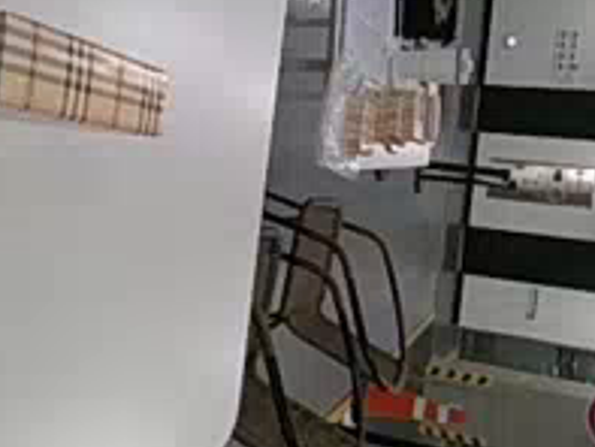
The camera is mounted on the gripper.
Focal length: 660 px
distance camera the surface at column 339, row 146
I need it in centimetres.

127 centimetres

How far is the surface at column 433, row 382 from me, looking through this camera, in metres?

8.24 metres

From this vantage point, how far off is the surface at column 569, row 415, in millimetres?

7607 millimetres

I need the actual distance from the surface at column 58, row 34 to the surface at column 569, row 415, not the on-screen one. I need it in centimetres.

834 centimetres

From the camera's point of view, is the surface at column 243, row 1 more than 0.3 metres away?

Yep

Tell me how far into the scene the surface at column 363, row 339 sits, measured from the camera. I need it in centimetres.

185 centimetres

